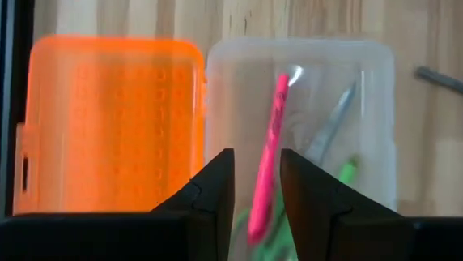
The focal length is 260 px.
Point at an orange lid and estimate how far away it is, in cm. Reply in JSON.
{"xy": [110, 140], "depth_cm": 22.7}
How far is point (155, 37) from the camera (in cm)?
23.5
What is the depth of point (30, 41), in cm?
24.6
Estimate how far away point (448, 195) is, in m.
0.21
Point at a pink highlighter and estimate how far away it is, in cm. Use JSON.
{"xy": [260, 220], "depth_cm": 20.0}
